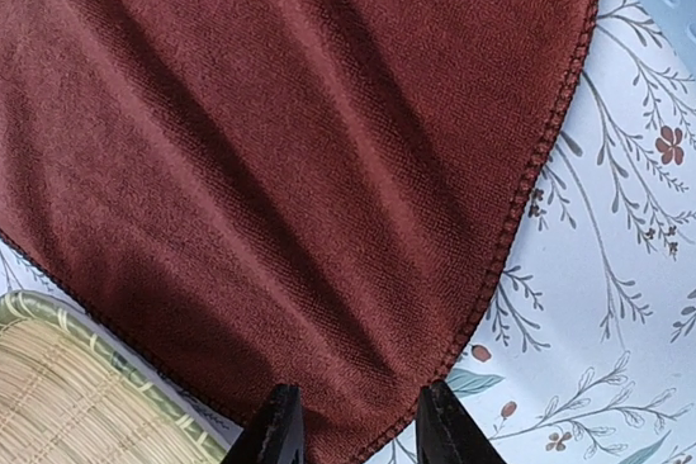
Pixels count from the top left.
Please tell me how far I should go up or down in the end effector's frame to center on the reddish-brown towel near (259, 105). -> 5.0 cm up
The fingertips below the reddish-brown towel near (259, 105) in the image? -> yes
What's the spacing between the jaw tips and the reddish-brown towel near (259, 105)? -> 9.4 cm
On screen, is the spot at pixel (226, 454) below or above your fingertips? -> below
